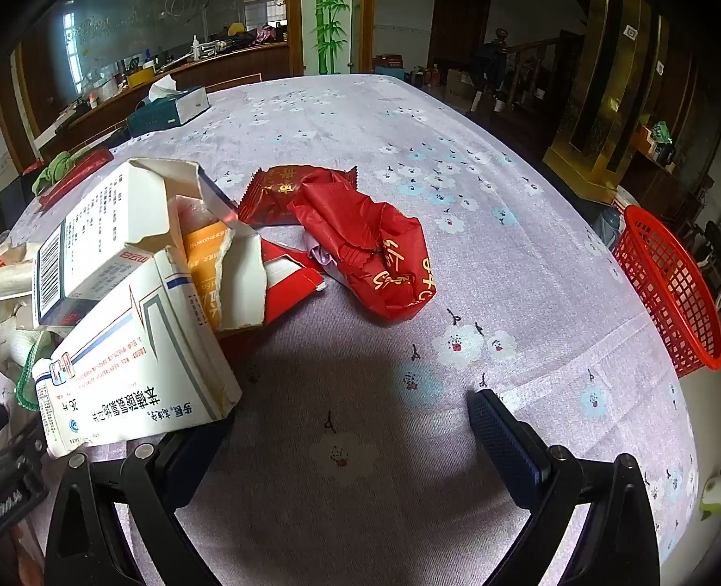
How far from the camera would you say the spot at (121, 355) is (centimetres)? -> 6.8
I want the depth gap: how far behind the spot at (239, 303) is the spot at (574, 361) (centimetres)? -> 2.8
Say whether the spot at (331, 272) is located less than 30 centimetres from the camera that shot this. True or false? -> true
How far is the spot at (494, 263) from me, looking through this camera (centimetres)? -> 16.3
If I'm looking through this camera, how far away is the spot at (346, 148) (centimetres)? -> 25.2
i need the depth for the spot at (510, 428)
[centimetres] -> 7.7
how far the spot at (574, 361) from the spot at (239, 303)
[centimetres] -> 16.7
